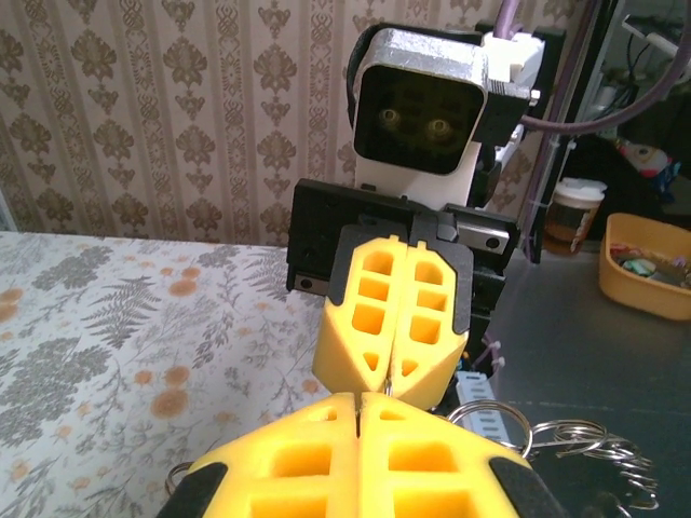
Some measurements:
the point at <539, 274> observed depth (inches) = 29.8
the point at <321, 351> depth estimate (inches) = 5.7
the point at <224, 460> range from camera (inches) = 2.6
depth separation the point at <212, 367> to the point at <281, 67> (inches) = 5.2
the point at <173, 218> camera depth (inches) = 32.0
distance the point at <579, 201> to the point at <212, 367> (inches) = 26.5
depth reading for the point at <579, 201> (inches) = 29.6
